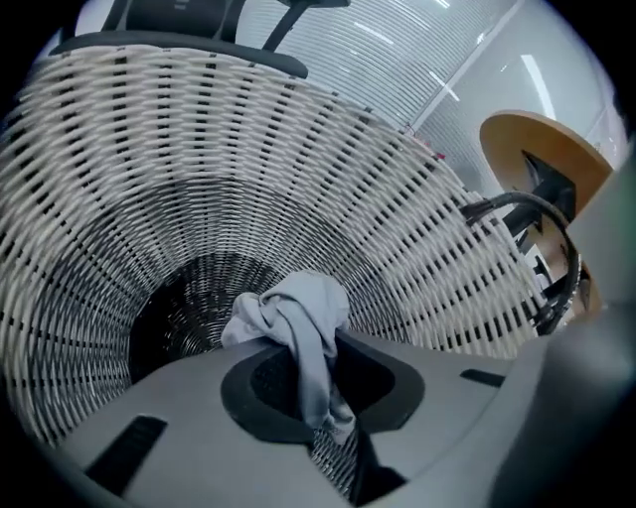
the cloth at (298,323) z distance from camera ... 0.087 meters
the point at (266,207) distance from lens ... 0.195 meters
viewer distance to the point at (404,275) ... 0.154 meters
